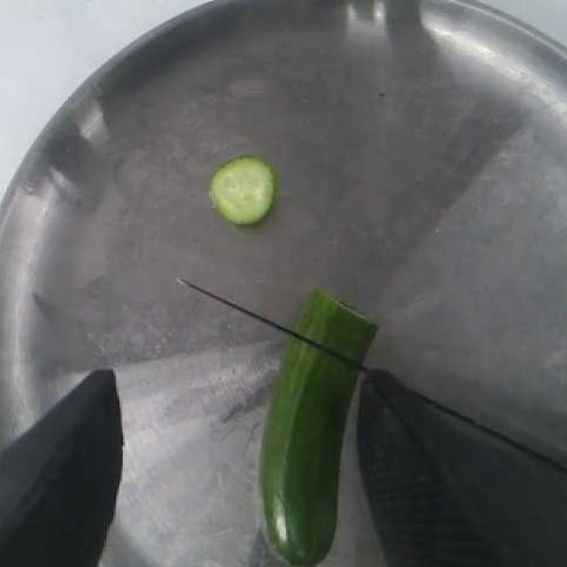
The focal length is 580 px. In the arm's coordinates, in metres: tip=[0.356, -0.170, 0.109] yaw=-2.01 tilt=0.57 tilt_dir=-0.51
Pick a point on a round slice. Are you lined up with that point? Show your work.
Round slice: pixel (241, 191)
Going straight down, the gripper lands at: (226, 399)
Error right in the picture ~ 0.004 m
Error up in the picture ~ 0.073 m
Picture right, in the arm's axes = (cos(yaw), sin(yaw)) = (cos(-2.01), sin(-2.01)) = (-0.425, -0.905)
Picture up, in the arm's axes = (-sin(yaw), cos(yaw)) = (0.905, -0.425)
Move = error right * picture right + error up * picture up = 0.004 * (-0.425, -0.905) + 0.073 * (0.905, -0.425) = (0.064, -0.035) m
New position = tip + move = (0.356, -0.170) + (0.064, -0.035) = (0.420, -0.205) m
Length of the move = sqrt(0.064**2 + (-0.035)**2) = 0.073 m
Lined up (within 0.02 m)? 0.073 >= 0.02, so no
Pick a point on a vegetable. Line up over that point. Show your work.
Vegetable: pixel (301, 443)
Going straight down, the gripper lands at: (226, 399)
Error right in the picture ~ 0.021 m
Error up in the picture ~ -0.011 m
Picture right, in the arm's axes = (cos(yaw), sin(yaw)) = (cos(-2.01), sin(-2.01)) = (-0.425, -0.905)
Picture up, in the arm's axes = (-sin(yaw), cos(yaw)) = (0.905, -0.425)
Move = error right * picture right + error up * picture up = 0.021 * (-0.425, -0.905) + (-0.011) * (0.905, -0.425) = (-0.019, -0.014) m
New position = tip + move = (0.356, -0.170) + (-0.019, -0.014) = (0.337, -0.184) m
Length of the move = sqrt((-0.019)**2 + (-0.014)**2) = 0.024 m
Already lined up (within 0.02 m)? 0.024 >= 0.02, so no
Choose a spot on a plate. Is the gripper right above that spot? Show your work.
Plate: pixel (436, 141)
Going straight down, the gripper lands at: (226, 399)
Error right in the picture ~ 0.078 m
Error up in the picture ~ 0.094 m
Picture right, in the arm's axes = (cos(yaw), sin(yaw)) = (cos(-2.01), sin(-2.01)) = (-0.425, -0.905)
Picture up, in the arm's axes = (-sin(yaw), cos(yaw)) = (0.905, -0.425)
Move = error right * picture right + error up * picture up = 0.078 * (-0.425, -0.905) + 0.094 * (0.905, -0.425) = (0.052, -0.111) m
New position = tip + move = (0.356, -0.170) + (0.052, -0.111) = (0.408, -0.281) m
Length of the move = sqrt(0.052**2 + (-0.111)**2) = 0.123 m
Lined up (within 0.02 m)? 0.123 >= 0.02, so no
